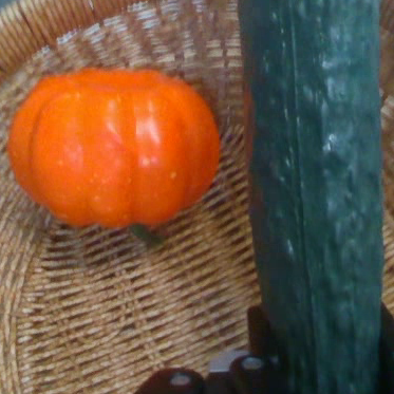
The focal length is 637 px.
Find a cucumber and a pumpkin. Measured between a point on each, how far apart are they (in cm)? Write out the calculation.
Cucumber: at (316, 193), depth ≈ 14.5 cm
Pumpkin: at (114, 147), depth ≈ 22.8 cm
Gap in the image plane ≈ 6.1 cm
Depth gap = 22.8 − 14.5 = 8.3 cm
Distance = √(gap in the image plane² + depth gap²) = √(6.1² + 8.3²) = 10.3 cm
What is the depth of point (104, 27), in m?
0.269
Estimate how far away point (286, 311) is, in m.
0.154
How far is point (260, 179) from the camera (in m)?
0.154
